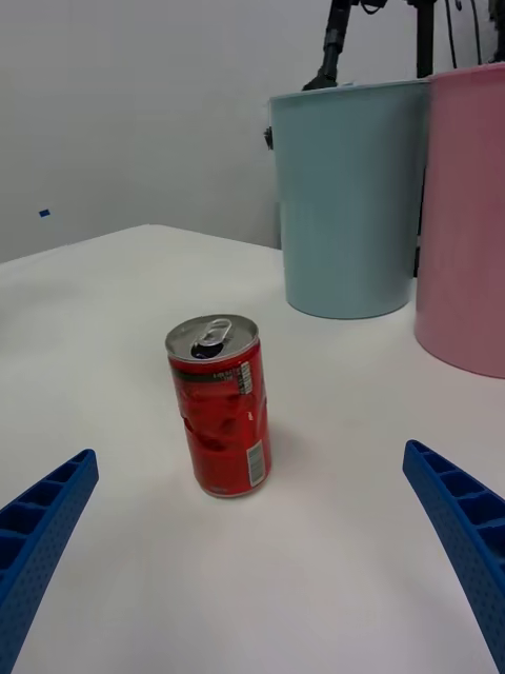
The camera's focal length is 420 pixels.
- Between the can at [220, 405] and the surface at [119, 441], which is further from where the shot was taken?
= surface at [119, 441]
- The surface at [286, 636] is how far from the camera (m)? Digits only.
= 0.186
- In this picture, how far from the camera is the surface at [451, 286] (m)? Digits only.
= 0.333
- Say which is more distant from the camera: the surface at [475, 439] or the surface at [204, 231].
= surface at [204, 231]
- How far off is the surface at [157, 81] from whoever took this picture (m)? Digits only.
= 1.423
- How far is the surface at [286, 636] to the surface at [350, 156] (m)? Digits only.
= 0.362
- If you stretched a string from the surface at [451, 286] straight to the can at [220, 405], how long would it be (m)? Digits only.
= 0.226
